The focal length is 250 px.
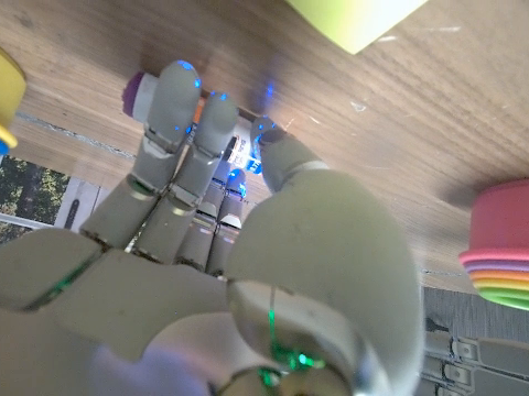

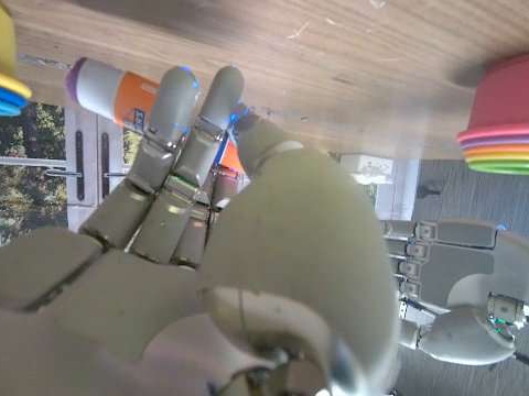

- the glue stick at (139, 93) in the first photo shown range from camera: 4.7 in
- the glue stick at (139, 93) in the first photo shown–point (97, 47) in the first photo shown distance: 1.3 in
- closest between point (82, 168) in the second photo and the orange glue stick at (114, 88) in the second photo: the orange glue stick at (114, 88) in the second photo
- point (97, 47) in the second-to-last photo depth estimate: 4.8 in
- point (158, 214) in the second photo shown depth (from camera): 3.7 in
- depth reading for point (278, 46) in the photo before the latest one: 4.1 in
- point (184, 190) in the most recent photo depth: 3.9 in
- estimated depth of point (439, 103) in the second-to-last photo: 4.7 in
